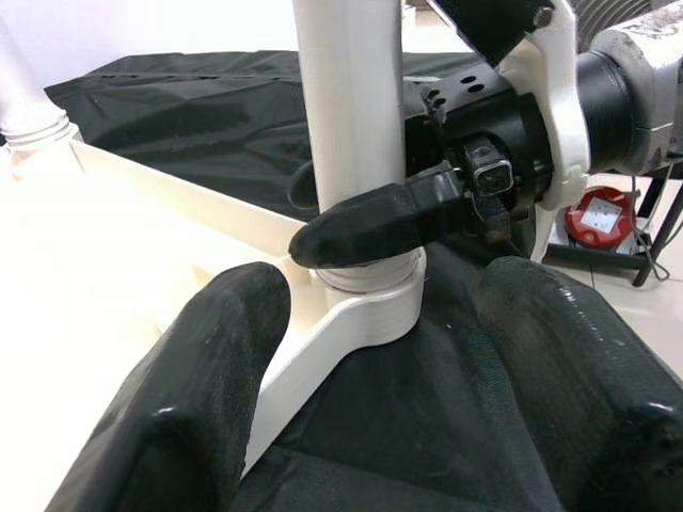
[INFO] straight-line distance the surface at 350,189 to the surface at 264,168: 193 millimetres.
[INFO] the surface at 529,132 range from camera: 152 millimetres.
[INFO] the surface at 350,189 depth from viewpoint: 168 millimetres.
